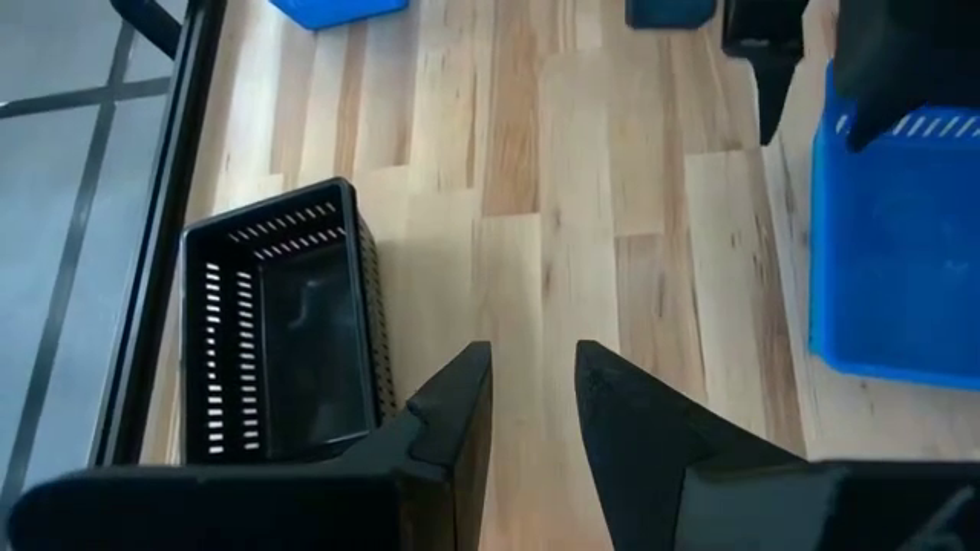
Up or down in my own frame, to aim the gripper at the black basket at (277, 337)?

Down.

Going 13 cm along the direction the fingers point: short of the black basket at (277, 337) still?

Yes.

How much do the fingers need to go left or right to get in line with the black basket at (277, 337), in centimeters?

14.9 cm left.

